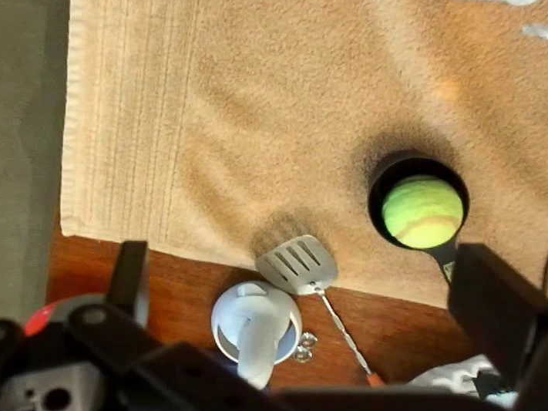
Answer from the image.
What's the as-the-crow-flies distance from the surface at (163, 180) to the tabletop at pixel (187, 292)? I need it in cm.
13.0
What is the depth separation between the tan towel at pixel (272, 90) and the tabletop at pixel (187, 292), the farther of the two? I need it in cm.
9.2
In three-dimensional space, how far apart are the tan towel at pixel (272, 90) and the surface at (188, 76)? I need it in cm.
7.4
